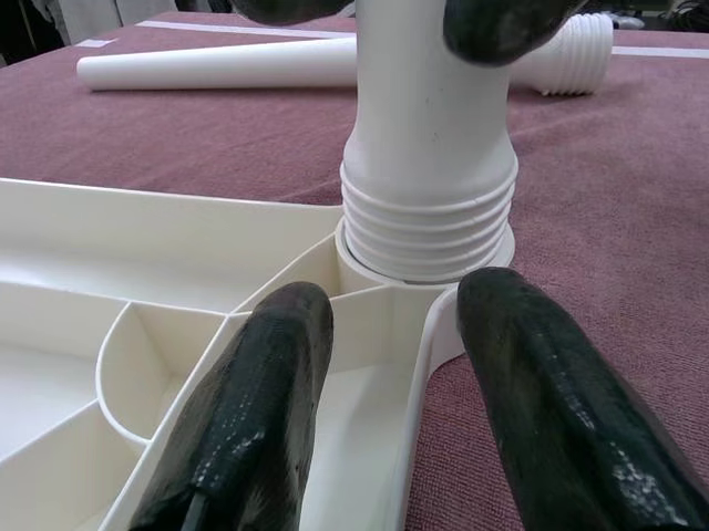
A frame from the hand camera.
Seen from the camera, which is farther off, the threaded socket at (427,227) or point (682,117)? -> point (682,117)
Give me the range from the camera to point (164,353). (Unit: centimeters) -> 17.1
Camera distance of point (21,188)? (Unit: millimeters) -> 220
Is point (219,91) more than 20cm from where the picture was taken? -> yes
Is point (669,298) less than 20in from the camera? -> yes
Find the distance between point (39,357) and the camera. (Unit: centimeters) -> 17.0
